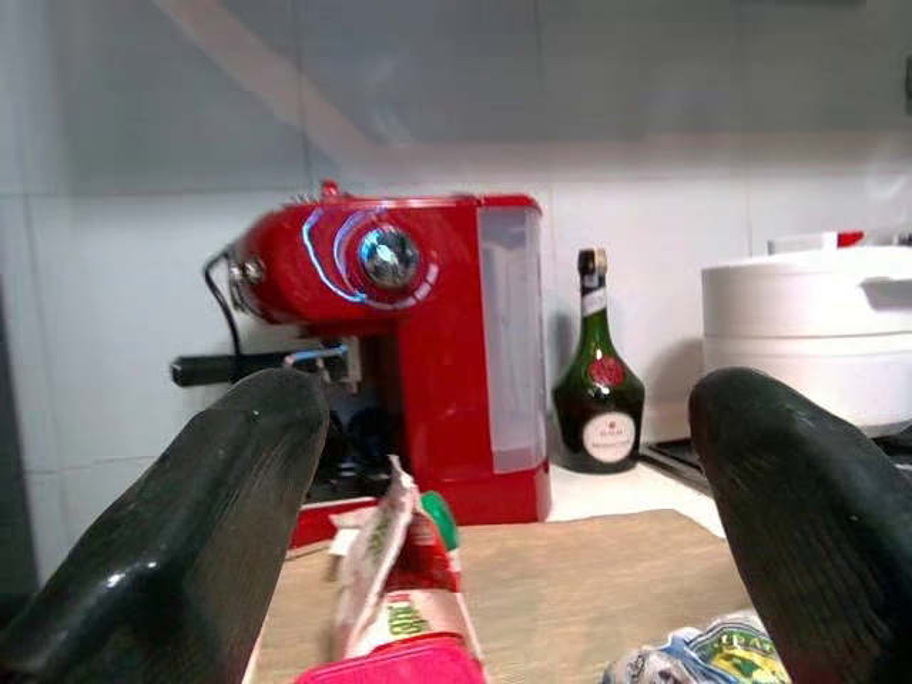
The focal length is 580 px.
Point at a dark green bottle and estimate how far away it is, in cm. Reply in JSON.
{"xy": [594, 385], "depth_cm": 59.1}
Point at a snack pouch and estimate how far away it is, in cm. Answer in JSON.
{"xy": [391, 550], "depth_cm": 23.5}
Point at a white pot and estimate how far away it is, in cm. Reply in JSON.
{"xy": [811, 334], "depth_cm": 49.3}
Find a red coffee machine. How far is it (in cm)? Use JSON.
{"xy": [412, 355], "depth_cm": 44.0}
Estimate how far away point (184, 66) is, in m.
0.564
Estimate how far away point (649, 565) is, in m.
0.386
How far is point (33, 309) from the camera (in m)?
0.543
